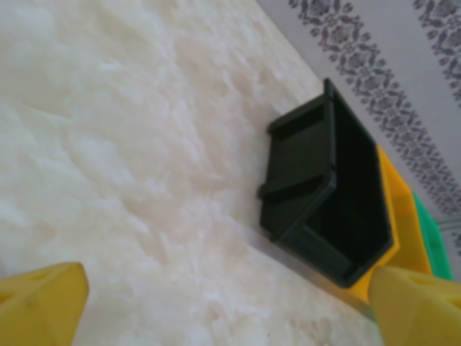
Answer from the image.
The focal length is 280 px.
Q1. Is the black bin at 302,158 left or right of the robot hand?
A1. From what I can see, right.

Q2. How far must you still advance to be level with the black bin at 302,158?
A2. The black bin at 302,158 is 6.9 inches ahead.

